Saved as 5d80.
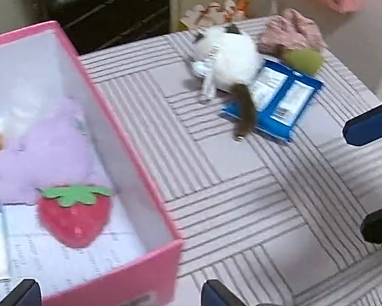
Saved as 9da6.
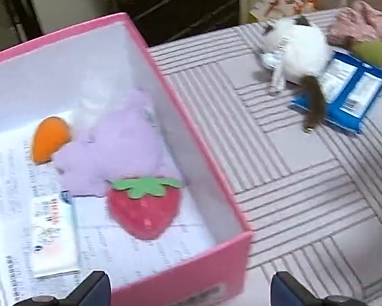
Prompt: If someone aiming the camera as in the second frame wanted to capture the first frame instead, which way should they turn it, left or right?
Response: right

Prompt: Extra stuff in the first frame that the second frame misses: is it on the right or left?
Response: right

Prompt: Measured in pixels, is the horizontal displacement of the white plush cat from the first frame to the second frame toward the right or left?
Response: right

